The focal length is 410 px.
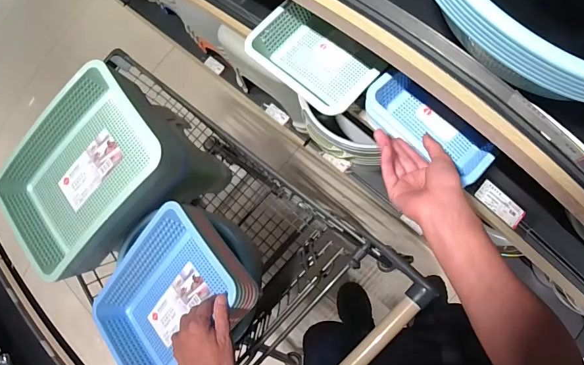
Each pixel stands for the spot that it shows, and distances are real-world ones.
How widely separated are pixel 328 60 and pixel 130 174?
15.90 inches

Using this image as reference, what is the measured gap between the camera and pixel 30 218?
2.049 feet

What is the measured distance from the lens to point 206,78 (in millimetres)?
1576

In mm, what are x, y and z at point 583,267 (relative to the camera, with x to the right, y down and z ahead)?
(522, 144, 580)

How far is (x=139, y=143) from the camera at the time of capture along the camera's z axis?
2.094 ft

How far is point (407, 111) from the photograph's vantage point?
60.9cm

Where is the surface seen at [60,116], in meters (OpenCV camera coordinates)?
(-0.407, -0.123, 0.617)

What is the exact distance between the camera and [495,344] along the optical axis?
1.134ft

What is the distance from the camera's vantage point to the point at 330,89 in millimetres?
715

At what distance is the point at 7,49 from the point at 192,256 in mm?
2277

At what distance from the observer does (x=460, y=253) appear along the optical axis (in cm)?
39.3

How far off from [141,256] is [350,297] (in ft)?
2.840

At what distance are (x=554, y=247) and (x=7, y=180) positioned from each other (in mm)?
996

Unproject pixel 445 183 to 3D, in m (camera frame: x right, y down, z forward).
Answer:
(0.173, -0.001, 0.435)

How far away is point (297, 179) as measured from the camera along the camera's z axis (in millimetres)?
1462

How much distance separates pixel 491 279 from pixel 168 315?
1.671 feet

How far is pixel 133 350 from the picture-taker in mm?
620
